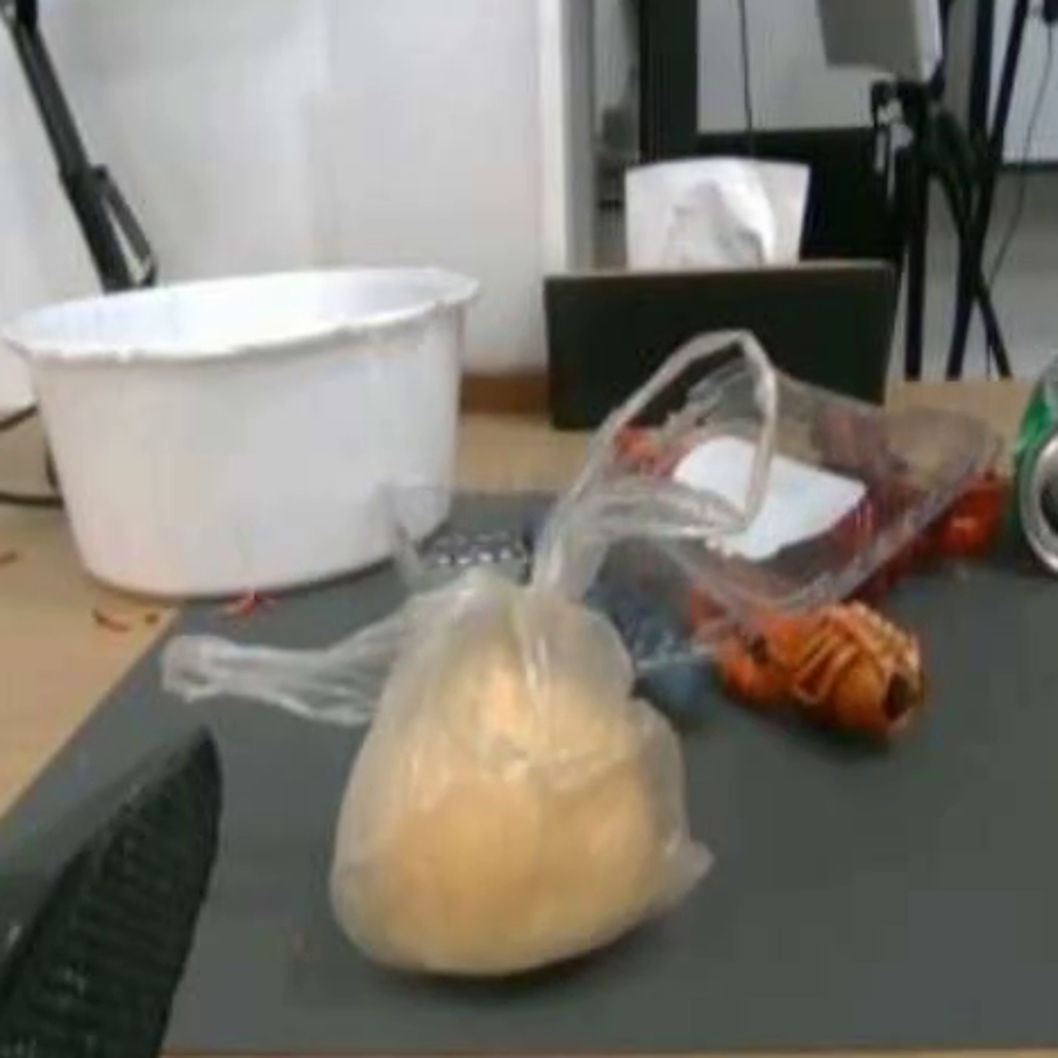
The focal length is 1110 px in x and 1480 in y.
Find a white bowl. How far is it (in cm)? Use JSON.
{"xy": [237, 421], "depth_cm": 47.2}
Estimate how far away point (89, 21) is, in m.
0.804
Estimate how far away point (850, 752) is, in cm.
36.8
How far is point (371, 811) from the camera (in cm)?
26.1
